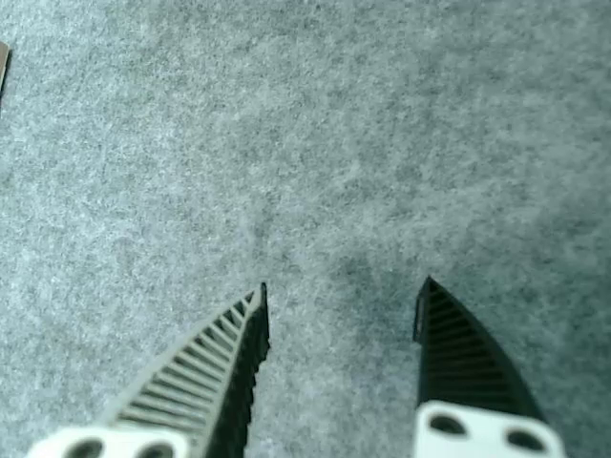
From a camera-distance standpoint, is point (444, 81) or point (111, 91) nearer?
point (444, 81)

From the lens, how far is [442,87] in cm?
14.2

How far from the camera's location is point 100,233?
19.6 cm

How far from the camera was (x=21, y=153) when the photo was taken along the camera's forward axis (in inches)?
8.84

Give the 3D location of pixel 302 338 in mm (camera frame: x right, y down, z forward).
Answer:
(-1, 38, 151)

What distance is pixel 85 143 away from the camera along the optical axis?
207 millimetres

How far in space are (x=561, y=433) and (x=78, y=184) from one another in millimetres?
212

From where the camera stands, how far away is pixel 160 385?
3.37 inches

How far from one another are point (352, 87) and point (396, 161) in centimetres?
3.3

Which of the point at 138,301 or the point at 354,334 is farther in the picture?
the point at 138,301

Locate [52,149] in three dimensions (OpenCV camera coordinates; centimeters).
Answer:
(-12.5, -4.0, 21.5)

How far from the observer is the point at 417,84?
5.73 inches

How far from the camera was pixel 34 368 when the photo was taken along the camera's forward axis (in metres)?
0.203

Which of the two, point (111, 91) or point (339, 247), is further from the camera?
point (111, 91)

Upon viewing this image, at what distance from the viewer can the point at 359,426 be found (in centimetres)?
14.0

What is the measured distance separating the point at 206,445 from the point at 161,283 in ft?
0.389

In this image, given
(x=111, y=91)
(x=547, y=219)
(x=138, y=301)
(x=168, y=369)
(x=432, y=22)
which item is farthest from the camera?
(x=111, y=91)

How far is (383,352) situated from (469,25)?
11.0 centimetres

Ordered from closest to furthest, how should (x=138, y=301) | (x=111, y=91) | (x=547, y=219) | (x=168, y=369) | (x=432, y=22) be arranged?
(x=168, y=369), (x=547, y=219), (x=432, y=22), (x=138, y=301), (x=111, y=91)

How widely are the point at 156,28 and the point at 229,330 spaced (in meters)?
0.159

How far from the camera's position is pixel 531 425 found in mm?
67

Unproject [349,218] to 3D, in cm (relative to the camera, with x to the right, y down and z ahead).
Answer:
(1.6, -0.4, 14.9)
